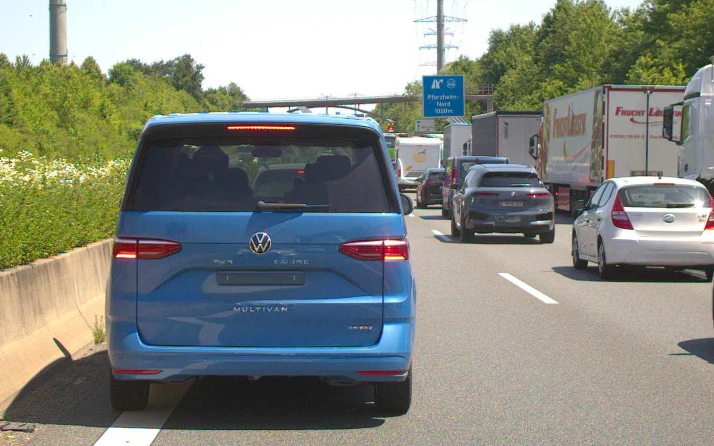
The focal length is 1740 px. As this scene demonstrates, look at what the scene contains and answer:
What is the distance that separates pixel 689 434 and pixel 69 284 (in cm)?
572

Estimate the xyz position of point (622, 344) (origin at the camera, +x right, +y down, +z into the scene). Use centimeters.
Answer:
(243, 110, 1593)

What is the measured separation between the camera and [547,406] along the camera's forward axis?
455 inches

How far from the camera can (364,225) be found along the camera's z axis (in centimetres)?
1013

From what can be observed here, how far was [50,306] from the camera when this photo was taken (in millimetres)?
13007

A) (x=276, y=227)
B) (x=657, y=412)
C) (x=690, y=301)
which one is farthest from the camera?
(x=690, y=301)

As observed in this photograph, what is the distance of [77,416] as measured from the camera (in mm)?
10647

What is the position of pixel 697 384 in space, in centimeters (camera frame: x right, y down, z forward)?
(246, 116, 1266)

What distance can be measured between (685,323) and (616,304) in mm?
2319

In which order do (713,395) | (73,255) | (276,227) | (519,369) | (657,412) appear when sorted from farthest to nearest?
(73,255), (519,369), (713,395), (657,412), (276,227)

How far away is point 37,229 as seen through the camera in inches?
497

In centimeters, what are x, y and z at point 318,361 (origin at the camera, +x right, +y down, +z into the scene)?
(-22, 79, 1001)

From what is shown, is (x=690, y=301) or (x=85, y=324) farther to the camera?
(x=690, y=301)

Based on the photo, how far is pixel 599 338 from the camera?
16194mm

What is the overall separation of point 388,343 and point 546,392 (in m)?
2.28

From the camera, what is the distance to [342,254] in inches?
399

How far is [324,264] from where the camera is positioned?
1009 centimetres

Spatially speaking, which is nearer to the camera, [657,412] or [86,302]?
[657,412]

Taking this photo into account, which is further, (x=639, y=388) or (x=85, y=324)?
(x=85, y=324)

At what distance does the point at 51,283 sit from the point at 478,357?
3.62m

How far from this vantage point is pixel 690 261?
24204mm

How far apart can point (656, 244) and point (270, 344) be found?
585 inches

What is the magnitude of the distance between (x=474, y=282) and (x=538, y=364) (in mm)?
10058
